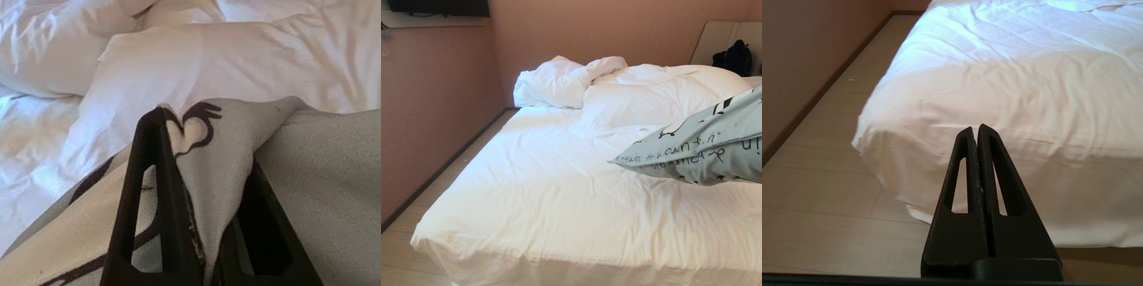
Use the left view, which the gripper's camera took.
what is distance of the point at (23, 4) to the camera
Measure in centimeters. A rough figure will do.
About 120 centimeters from the camera.
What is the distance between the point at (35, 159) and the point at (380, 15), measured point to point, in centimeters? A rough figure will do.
It's about 70 centimeters.
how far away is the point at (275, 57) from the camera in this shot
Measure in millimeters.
Roughly 913 millimeters from the viewpoint.
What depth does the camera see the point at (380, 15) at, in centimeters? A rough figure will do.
Around 93 centimeters.
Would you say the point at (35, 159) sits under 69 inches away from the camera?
Yes.
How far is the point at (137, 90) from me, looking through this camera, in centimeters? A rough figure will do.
Estimated at 93 centimeters.
